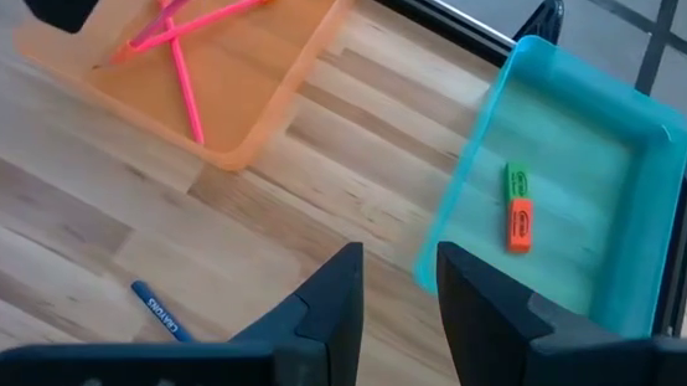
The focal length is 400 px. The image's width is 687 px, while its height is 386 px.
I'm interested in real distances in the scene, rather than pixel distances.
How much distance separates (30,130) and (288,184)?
8.73 inches

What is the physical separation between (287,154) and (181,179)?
0.306 ft

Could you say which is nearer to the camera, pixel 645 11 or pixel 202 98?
pixel 202 98

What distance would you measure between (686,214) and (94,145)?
561mm

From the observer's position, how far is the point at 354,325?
0.079 meters

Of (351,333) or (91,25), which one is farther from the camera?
(91,25)

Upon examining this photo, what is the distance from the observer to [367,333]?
33.7 cm

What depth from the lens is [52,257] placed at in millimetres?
329

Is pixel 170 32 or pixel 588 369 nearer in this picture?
pixel 588 369

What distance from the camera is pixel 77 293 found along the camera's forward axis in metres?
0.324

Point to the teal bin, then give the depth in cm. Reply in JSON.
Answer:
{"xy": [670, 176], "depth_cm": 35.7}

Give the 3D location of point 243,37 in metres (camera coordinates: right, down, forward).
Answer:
(-0.098, -0.154, 0.402)

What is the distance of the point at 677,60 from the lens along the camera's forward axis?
1.587 meters

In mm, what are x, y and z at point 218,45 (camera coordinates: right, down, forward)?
(-121, -144, 397)

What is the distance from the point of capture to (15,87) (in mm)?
365

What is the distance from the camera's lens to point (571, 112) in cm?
42.1

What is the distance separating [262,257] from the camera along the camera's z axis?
0.346 m

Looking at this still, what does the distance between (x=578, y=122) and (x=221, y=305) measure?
0.401m
